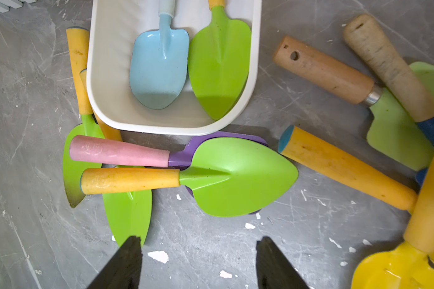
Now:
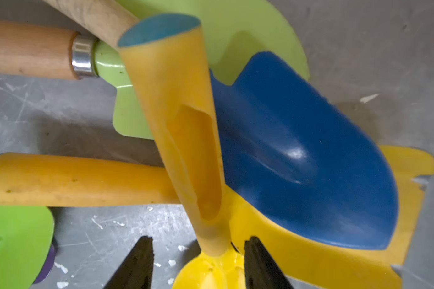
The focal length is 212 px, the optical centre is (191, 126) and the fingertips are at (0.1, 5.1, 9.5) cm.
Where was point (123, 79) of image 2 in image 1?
[386, 114]
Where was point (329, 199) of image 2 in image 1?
out of view
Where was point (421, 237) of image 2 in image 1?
out of view
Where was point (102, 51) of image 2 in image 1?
[384, 95]
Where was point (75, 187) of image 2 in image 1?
[343, 162]
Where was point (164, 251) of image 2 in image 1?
[349, 238]
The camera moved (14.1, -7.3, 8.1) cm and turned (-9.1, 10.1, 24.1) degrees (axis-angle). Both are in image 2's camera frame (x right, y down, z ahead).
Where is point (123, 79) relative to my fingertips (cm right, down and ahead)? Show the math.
Match in image 1: (386, 114)
Lens distortion: small
Corrected for the turn = (386, 114) rotated by (9.1, -10.1, -24.1) degrees = (308, 18)
Disparity in x = 308 - 123 = 185 px
Pixels from centre = 308 - 191 = 117 px
Depth = (focal length * move right - pixels from centre * move ahead) / disparity = (212 * 14.1 - 117 * 8.1) / 185 = (2989.2 - 947.7) / 185 = 2041.5 / 185 = 11.0 cm
Right of the camera = (x - centre x) * depth / focal length = (123 - 191) * 11.0 / 212 = -3.5 cm
Down from the camera = (y - centre y) * depth / focal length = (79 - 126) * 11.0 / 212 = -2.4 cm
From the fingertips = (right, down, depth) - fingertips = (-3.5, -2.4, 11.0) - (0.1, 5.1, 9.5) = (-3.6, -7.5, 1.5) cm
Between the fingers? no
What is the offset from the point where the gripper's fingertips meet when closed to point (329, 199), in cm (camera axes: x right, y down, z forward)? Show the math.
Match in image 1: out of view, so can't triangulate
Depth by eye ≈ 9.4 cm
Right of the camera ≈ 6.1 cm
Down from the camera ≈ 3.0 cm
From the fingertips = (right, down, depth) - fingertips = (6.1, 3.0, 9.4) - (0.1, 5.1, 9.5) = (6.0, -2.1, -0.1) cm
Between the fingers? no
